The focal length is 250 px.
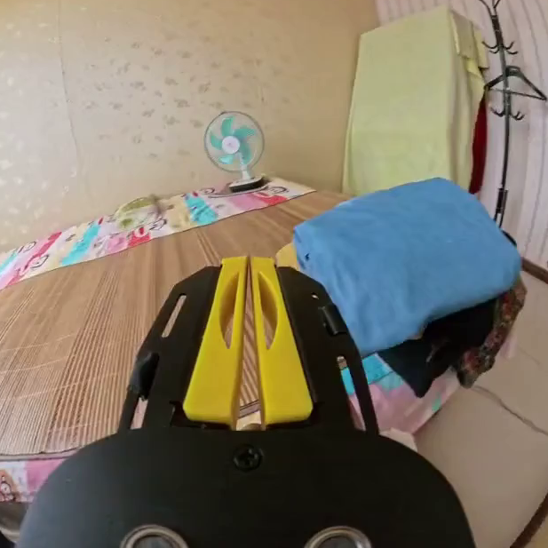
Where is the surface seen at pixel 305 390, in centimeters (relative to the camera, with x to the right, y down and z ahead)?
(1.0, 3.3, 6.7)

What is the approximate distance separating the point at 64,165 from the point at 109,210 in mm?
440

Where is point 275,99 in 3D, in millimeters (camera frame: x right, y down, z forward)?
(37, -1136, 1402)

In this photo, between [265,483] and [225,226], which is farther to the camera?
[225,226]

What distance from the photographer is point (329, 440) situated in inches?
1.95

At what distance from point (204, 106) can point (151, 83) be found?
0.368 m

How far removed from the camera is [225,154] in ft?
4.178

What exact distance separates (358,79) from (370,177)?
27.85 inches

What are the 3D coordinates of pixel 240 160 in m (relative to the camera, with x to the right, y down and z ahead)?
(-0.177, -0.626, 1.278)

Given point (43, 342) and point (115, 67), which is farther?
point (115, 67)

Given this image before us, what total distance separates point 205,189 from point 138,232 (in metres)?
0.654

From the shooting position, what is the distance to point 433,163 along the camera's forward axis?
110.2 centimetres

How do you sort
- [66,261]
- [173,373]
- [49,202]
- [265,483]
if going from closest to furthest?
[265,483], [173,373], [66,261], [49,202]

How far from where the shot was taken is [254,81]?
1301 millimetres

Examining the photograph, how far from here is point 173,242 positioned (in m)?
0.869

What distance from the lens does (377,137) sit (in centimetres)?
141.2

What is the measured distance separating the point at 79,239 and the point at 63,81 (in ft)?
3.409

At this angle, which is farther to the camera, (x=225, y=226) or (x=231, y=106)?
(x=231, y=106)

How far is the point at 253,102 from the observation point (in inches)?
53.94

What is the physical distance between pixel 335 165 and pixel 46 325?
192.6 centimetres

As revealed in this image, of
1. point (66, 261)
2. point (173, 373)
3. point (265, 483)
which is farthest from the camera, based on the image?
point (66, 261)

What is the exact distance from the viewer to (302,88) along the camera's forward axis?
4.644 feet

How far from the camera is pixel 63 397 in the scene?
303 mm
